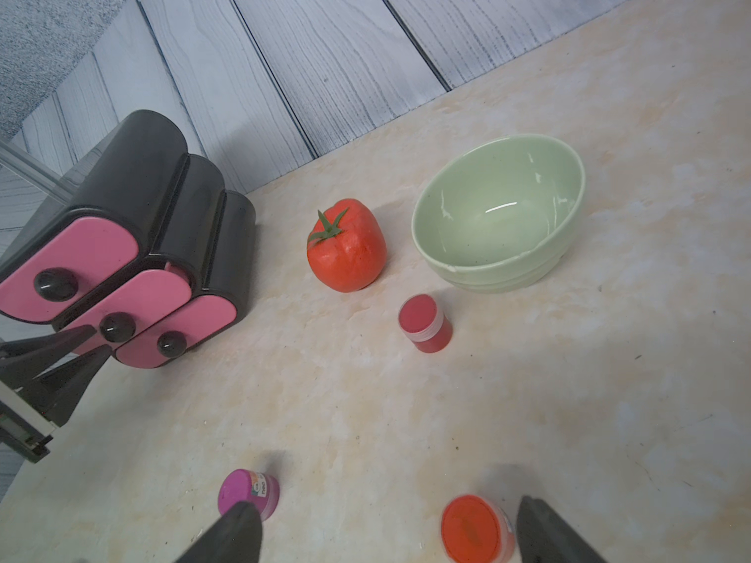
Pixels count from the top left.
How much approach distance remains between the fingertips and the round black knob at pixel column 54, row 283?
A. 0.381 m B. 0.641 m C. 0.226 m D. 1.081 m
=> C.
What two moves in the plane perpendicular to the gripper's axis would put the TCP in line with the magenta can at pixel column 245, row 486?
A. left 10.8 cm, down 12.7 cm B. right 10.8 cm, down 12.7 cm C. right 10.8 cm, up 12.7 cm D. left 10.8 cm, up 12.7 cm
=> A.
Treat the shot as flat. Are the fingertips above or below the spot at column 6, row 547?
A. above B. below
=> A.
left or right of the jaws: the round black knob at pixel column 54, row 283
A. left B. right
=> A.
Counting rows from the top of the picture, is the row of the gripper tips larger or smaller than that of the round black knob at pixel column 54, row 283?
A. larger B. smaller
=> A.
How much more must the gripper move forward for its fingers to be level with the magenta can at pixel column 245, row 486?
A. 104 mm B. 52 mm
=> A.
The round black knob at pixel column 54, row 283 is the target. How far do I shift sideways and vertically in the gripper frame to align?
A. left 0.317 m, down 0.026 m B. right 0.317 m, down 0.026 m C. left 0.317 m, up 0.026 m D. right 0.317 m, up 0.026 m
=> A.
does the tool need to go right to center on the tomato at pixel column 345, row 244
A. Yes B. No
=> B.
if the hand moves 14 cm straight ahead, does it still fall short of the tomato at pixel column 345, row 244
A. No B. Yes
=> B.
